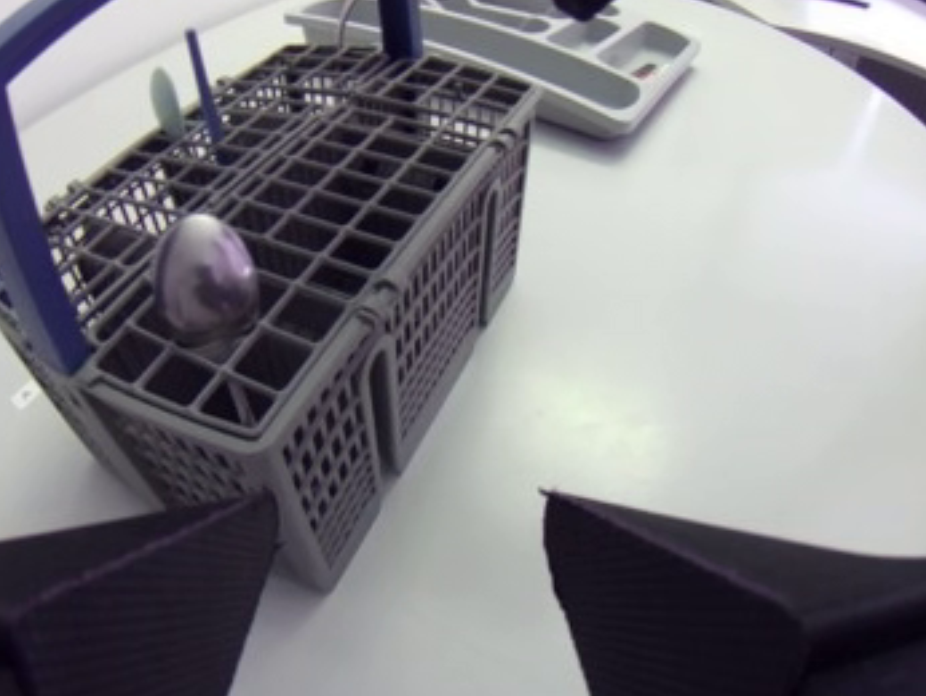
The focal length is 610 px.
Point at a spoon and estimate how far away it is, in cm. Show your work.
Location: (207, 274)
Endpoints: (186, 214), (220, 338)
Span in pixels = √((220 - 186)² + (338 - 214)²) = 129 px
Real span ≈ 3.4 cm
Distance = focal length × real span / span in pixels = 610 × 3.4 / 129 = 16.1 cm
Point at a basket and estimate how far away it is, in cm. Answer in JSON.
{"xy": [301, 261], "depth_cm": 18.1}
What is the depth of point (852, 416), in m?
0.271
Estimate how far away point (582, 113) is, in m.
0.427
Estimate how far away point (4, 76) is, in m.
0.102
